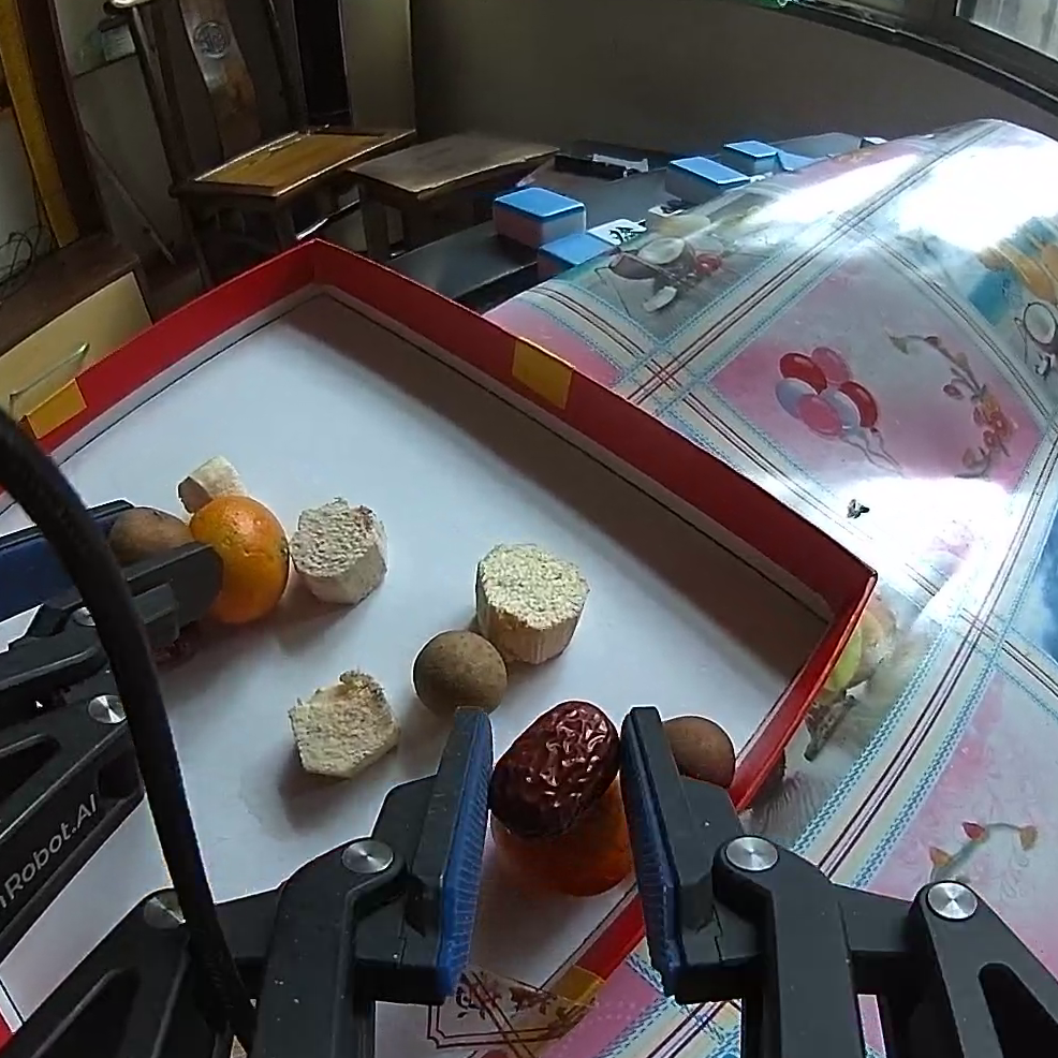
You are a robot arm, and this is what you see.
Operator: Reading across the image the way English is read, which one comes earlier, the dark red date or the small brown fruit at (142, 534)?
Robot: the small brown fruit
Operator: Would a robot that believes the small brown fruit at (142, 534) is further left than the dark red date in this view be mistaken?
Robot: no
Operator: Which of the small brown fruit at (142, 534) or the dark red date sits with a smaller gap to the image's upper border?
Robot: the small brown fruit
